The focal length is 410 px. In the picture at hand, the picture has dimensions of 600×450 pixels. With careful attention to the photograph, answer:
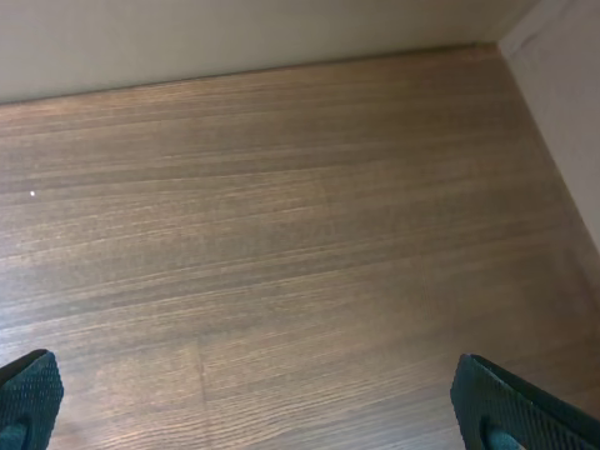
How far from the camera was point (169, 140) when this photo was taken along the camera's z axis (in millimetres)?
431

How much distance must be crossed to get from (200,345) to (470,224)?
33.5 cm

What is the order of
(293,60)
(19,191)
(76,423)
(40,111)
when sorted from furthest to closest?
1. (293,60)
2. (40,111)
3. (19,191)
4. (76,423)

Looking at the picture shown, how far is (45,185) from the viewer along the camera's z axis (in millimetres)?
384

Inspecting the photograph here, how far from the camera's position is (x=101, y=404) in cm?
34.2

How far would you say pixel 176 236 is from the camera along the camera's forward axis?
403 millimetres

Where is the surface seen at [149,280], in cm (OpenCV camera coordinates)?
(-14.8, 5.4, 38.4)

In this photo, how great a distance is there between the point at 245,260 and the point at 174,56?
0.755ft

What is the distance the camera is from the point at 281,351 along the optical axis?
0.40 metres

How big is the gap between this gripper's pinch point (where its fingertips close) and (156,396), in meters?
0.31

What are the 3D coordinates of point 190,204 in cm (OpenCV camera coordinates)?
(-11.5, -2.2, 41.6)

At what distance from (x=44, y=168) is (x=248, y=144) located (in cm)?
21.5

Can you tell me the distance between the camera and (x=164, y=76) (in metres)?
0.44

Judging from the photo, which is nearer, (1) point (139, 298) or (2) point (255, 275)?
(1) point (139, 298)

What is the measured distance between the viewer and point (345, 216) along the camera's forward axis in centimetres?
45.6

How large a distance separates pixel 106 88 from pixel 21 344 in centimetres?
27.8

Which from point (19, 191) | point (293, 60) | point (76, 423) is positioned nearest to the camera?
point (76, 423)

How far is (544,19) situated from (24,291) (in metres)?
0.66

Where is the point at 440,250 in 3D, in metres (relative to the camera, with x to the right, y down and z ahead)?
(0.156, 0.029, 0.473)

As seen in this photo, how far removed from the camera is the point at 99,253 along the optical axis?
379 mm

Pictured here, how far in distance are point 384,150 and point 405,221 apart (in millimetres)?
90

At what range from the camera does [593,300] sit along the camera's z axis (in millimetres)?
504

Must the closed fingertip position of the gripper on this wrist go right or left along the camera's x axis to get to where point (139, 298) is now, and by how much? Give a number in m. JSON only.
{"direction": "left", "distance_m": 0.145}

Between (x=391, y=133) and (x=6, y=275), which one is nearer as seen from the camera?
(x=6, y=275)

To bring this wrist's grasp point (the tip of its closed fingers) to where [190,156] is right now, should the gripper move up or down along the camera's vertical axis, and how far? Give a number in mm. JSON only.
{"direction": "up", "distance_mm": 109}

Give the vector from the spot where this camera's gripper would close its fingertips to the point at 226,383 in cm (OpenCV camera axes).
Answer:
(-5.9, 11.4, 28.0)

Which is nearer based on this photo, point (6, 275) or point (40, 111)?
point (6, 275)
